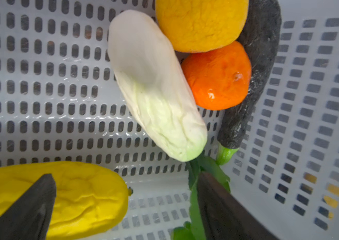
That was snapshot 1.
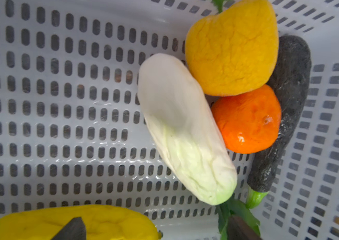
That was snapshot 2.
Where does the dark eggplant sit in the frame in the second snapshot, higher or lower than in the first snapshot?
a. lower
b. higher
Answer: a
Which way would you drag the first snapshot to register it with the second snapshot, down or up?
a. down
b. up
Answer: a
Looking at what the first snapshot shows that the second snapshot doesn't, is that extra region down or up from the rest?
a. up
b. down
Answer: b
